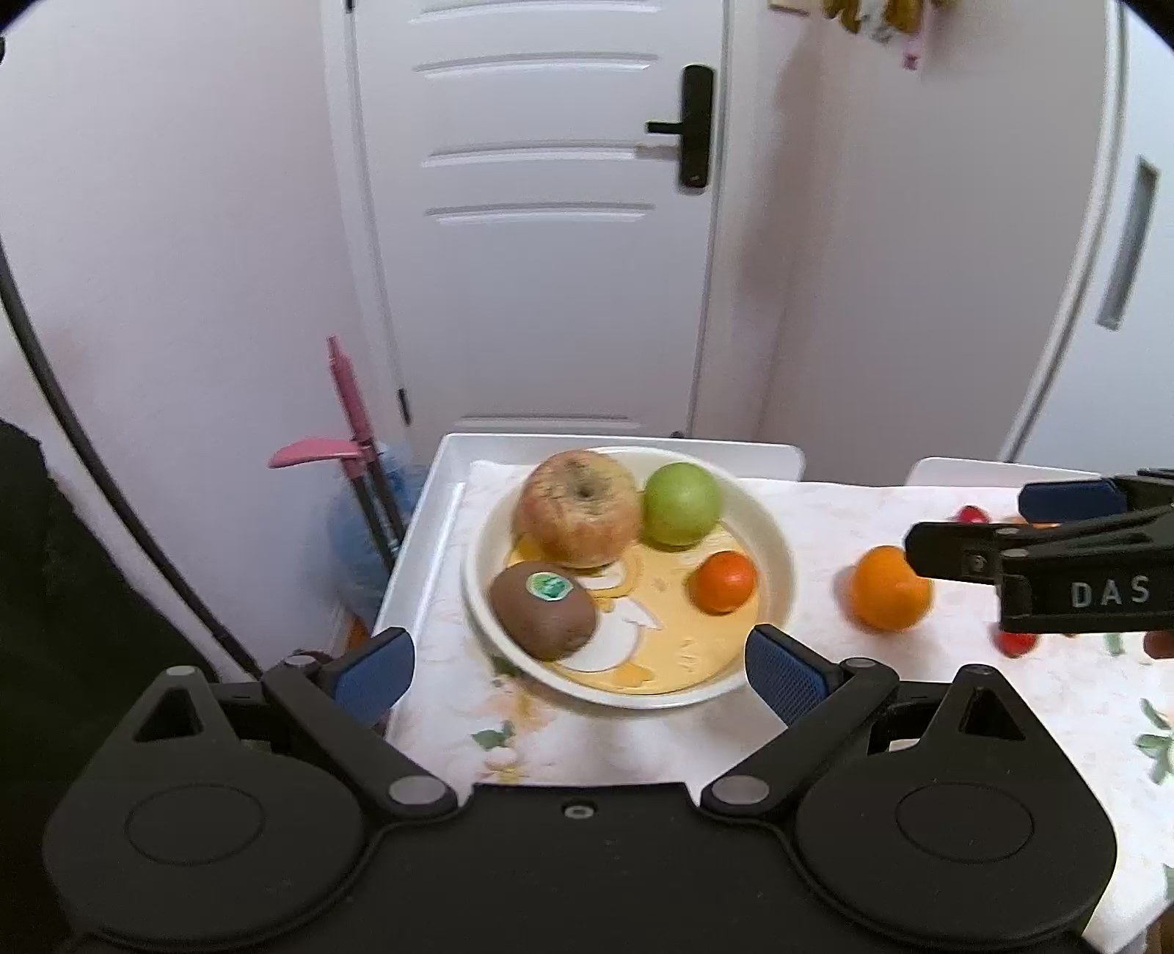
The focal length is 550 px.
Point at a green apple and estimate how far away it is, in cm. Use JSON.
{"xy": [682, 498], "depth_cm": 32.8}
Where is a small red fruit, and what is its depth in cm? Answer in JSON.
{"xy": [1021, 647], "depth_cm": 27.3}
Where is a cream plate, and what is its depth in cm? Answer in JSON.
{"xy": [743, 514], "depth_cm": 35.6}
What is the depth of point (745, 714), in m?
0.272
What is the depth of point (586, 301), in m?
1.176
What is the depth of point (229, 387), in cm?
71.5
